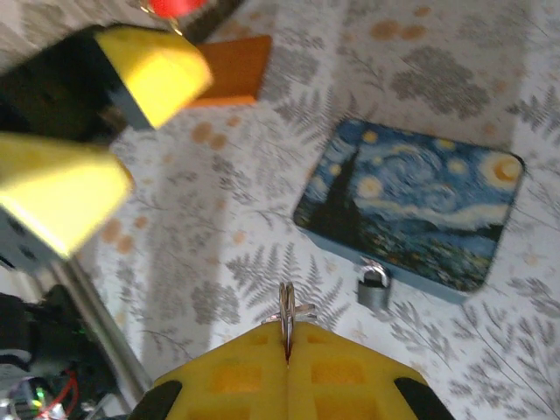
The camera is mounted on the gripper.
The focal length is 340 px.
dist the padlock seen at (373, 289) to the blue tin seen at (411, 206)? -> 8.8 cm
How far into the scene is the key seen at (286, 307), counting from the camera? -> 9.1 cm
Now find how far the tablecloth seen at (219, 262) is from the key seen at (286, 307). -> 35.1 cm
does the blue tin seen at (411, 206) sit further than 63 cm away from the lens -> no
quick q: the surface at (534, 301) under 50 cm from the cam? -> yes
